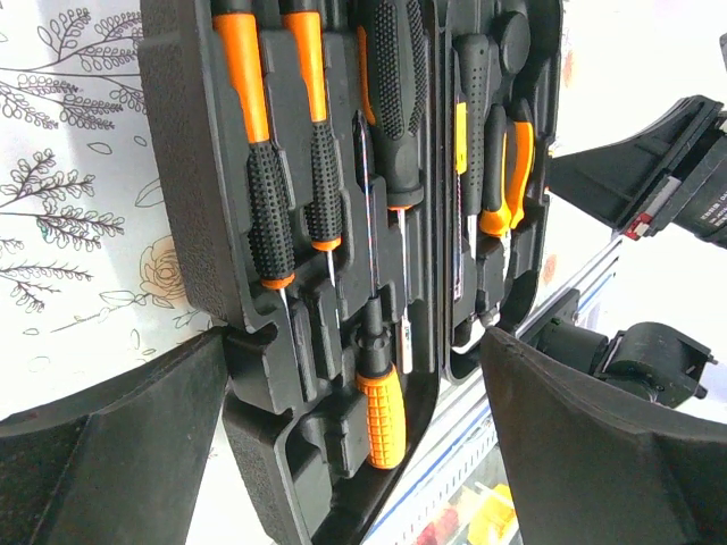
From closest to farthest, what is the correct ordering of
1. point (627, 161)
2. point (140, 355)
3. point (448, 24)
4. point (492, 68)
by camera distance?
1. point (140, 355)
2. point (448, 24)
3. point (492, 68)
4. point (627, 161)

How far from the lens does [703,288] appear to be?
2.218ft

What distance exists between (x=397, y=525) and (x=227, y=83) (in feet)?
1.20

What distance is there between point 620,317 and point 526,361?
774 mm

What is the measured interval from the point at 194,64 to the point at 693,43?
2.228 ft

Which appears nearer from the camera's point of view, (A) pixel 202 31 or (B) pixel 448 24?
(A) pixel 202 31

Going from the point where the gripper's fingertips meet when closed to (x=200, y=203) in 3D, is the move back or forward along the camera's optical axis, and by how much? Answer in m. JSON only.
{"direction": "back", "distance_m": 0.029}

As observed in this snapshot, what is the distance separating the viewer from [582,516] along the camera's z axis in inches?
3.17

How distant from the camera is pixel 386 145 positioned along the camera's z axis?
18.2 cm

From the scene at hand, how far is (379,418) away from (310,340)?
8.1 centimetres

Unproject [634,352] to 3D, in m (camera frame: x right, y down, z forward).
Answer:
(0.263, 0.072, 0.429)

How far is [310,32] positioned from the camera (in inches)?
5.10

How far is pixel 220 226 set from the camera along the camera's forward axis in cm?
11.8

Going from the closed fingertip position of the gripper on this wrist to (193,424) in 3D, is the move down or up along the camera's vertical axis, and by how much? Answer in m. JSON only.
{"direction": "down", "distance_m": 0.019}

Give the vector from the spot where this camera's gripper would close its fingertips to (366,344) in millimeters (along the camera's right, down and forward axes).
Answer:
(4, 11, 52)

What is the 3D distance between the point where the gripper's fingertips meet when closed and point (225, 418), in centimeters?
5.6

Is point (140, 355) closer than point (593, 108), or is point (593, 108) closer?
point (140, 355)

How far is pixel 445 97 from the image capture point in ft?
0.73

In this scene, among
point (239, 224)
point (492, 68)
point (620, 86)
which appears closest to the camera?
point (239, 224)

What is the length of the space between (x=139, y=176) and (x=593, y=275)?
0.65 meters

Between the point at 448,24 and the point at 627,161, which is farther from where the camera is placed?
the point at 627,161

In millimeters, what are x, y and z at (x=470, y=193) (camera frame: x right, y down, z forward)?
(66, -54, 280)

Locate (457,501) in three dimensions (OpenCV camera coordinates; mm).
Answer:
(94, 230, 453)

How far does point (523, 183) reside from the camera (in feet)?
1.07

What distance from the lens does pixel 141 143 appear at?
15.2 cm

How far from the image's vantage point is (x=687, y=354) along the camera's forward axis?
0.43 meters

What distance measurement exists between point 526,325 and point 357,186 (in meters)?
0.37
